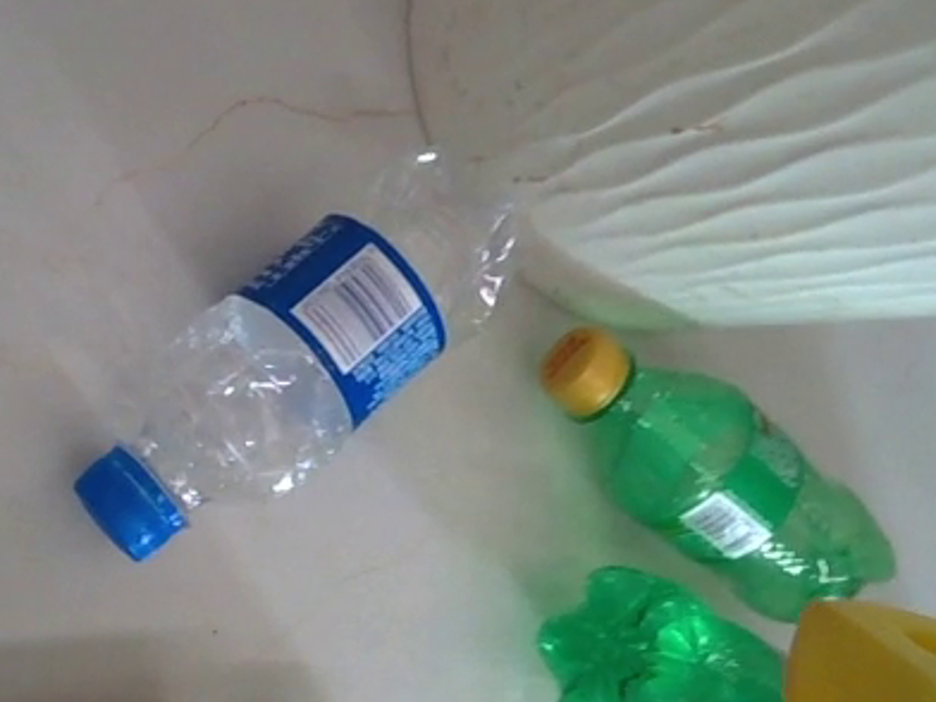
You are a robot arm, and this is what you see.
The breadth of the blue label near (345, 287) is about 0.053 metres.
Seen from the camera, the green bottle near (693, 462) lies at a depth of 0.327 metres.
